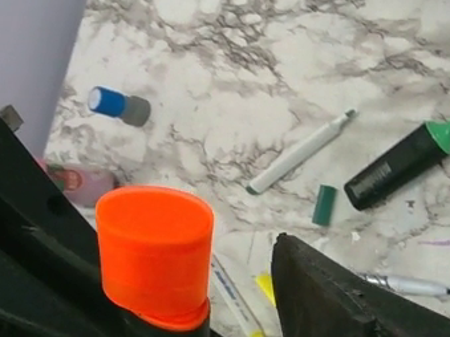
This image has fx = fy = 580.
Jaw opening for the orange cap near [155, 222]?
25 mm
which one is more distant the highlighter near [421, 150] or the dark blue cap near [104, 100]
the dark blue cap
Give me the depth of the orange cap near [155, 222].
127 mm
